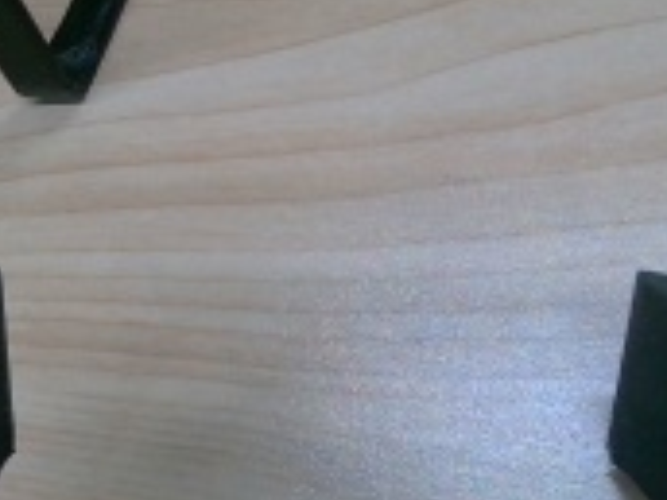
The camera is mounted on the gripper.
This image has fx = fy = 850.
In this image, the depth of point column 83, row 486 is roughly 16.3 cm.
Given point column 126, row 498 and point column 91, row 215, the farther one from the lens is point column 91, row 215.
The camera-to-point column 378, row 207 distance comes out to 18.9 cm.
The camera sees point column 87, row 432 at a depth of 17.0 cm.
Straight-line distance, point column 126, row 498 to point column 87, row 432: 1.8 cm.
